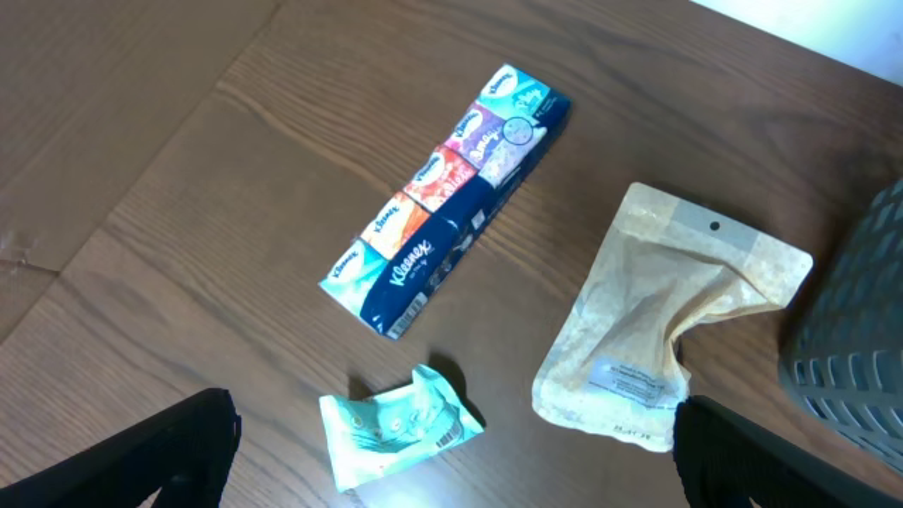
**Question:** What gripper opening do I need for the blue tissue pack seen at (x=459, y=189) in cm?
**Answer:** 7.8 cm.

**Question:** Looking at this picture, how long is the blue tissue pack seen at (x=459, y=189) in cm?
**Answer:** 26.5 cm.

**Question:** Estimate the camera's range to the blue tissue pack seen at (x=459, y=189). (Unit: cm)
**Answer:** 39.1 cm.

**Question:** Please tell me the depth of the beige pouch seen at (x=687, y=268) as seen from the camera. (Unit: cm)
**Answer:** 37.7 cm.

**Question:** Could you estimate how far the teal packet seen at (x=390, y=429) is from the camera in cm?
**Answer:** 37.9 cm.

